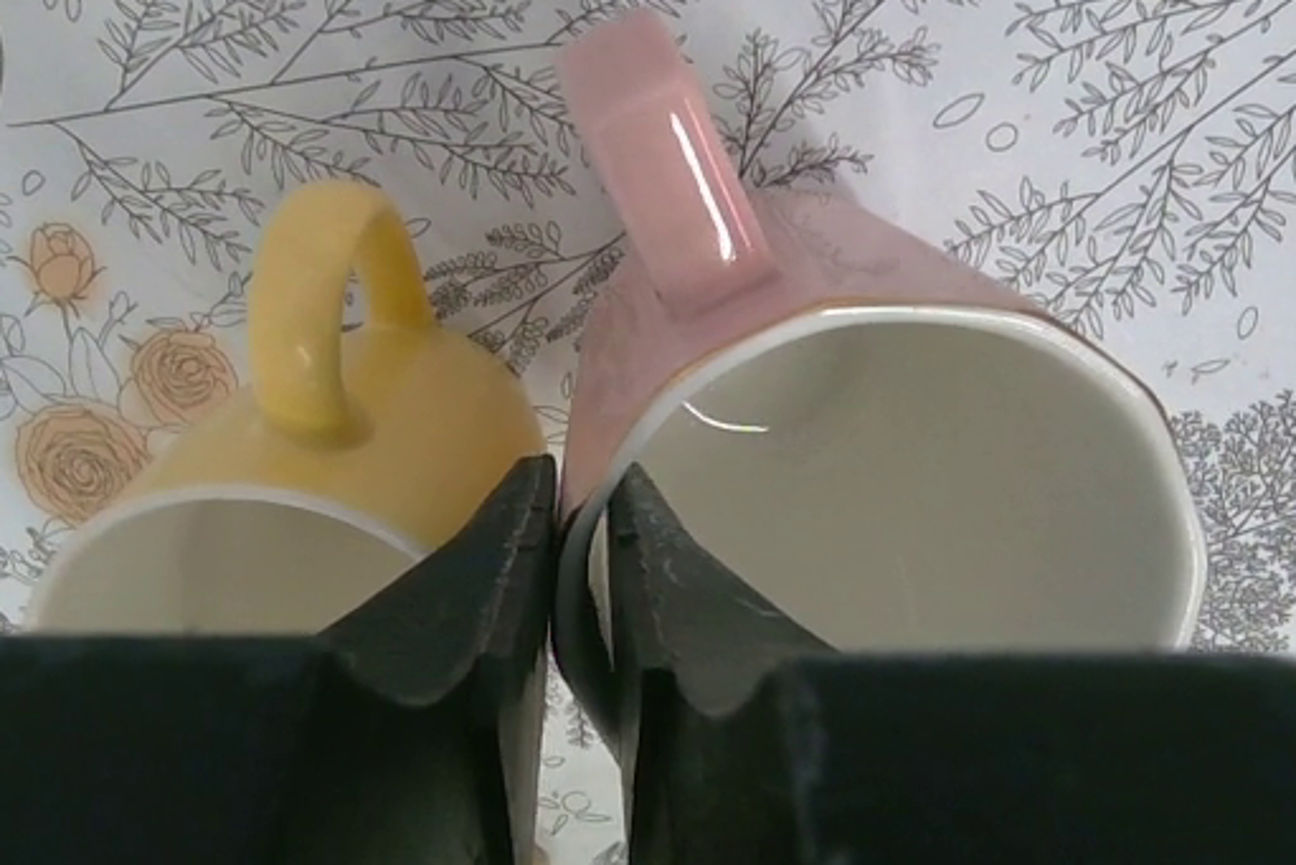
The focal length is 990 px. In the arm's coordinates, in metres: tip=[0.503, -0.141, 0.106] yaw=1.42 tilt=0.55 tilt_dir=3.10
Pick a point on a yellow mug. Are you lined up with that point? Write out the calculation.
Yellow mug: pixel (389, 422)
Where the gripper would land: (579, 485)
Gap right in the picture ≈ -0.033 m
Gap up in the picture ≈ 0.003 m
Picture right, in the arm's axes = (cos(yaw), sin(yaw)) = (cos(1.42), sin(1.42)) = (0.150, 0.989)
Picture up, in the arm's axes = (-sin(yaw), cos(yaw)) = (-0.989, 0.150)
Move = gap right * picture right + gap up * picture up = -0.033 * (0.150, 0.989) + 0.003 * (-0.989, 0.150) = (-0.008, -0.032) m
Goal = tip + move = (0.503, -0.141) + (-0.008, -0.032) = (0.495, -0.173) m
Length of the move = sqrt((-0.008)^2 + (-0.032)^2) = 0.033 m
Lined up (within 0.02 m)? 0.033 >= 0.02, so no
